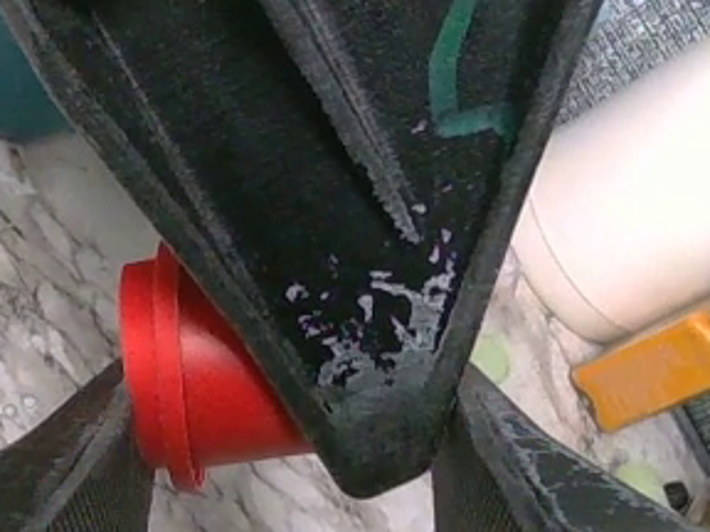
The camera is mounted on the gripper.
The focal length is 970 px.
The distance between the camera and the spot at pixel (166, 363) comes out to 0.12 metres.
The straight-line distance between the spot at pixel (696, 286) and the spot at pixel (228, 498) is 0.31 metres.
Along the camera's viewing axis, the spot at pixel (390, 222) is 0.11 metres out.
